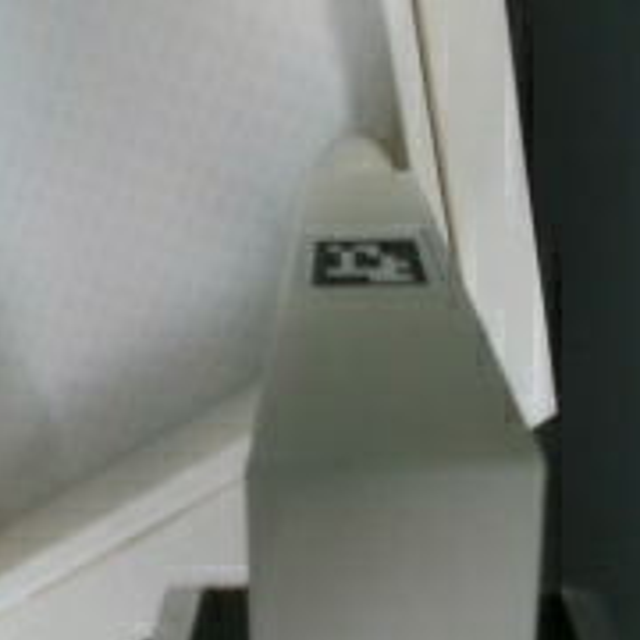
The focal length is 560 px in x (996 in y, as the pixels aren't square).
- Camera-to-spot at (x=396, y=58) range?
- approx. 6.0 inches
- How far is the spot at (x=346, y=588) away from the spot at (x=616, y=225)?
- approx. 6.3 inches
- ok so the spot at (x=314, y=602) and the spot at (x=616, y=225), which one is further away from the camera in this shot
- the spot at (x=616, y=225)
